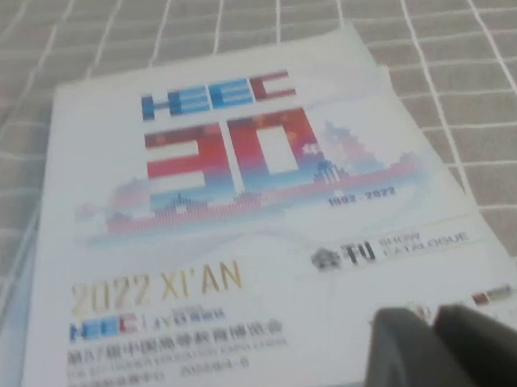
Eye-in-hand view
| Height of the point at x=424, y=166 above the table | 23 mm. |
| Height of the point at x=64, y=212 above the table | 19 mm. |
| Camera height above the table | 242 mm. |
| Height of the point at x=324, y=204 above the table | 22 mm. |
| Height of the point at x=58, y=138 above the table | 19 mm. |
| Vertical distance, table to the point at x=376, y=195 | 23 mm. |
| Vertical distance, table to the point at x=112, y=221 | 19 mm. |
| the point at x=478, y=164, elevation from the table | 0 mm. |
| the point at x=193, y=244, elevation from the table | 20 mm. |
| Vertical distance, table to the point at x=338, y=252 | 22 mm. |
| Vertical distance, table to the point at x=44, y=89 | 0 mm. |
